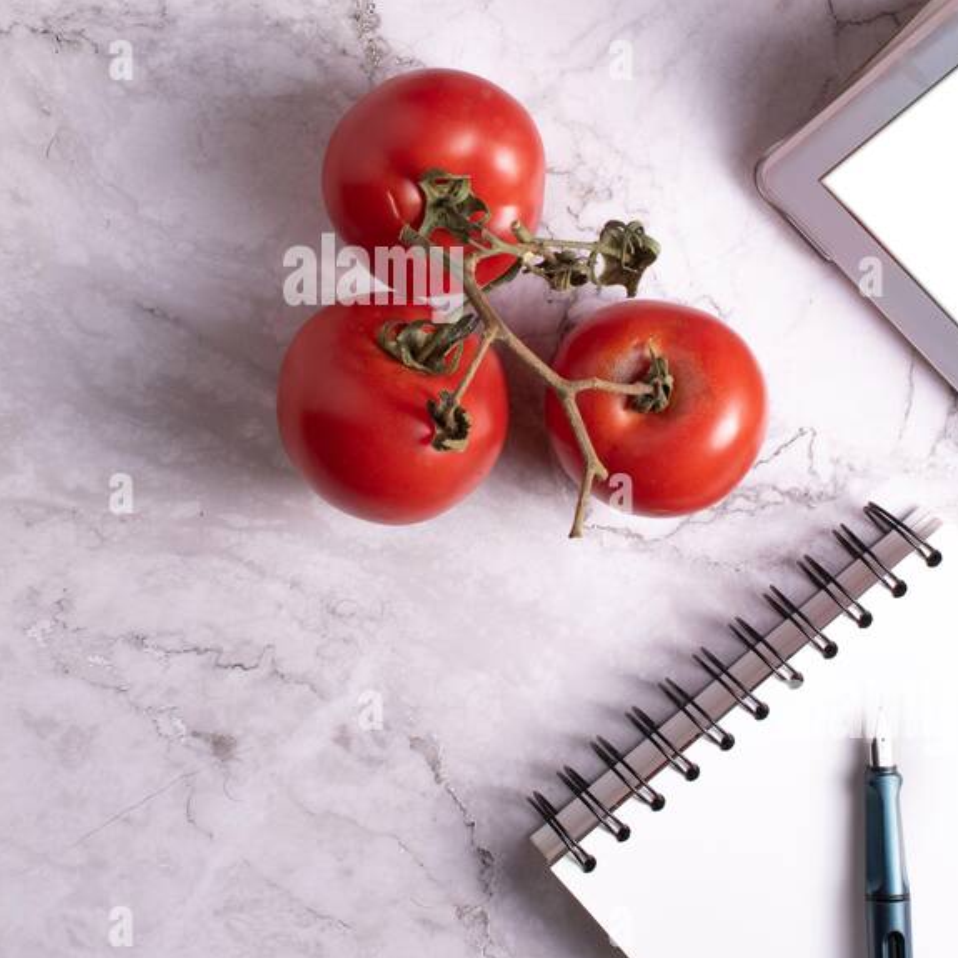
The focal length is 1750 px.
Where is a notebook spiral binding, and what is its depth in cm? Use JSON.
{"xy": [732, 683], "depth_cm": 52.4}
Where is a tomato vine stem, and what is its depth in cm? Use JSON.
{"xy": [493, 330], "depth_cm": 44.6}
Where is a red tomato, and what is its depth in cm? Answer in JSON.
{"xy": [382, 419], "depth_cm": 45.3}
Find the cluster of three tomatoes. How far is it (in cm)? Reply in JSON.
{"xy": [394, 400], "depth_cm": 45.3}
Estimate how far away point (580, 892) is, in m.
0.516
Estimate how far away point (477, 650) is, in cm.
53.6
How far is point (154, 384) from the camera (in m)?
0.528
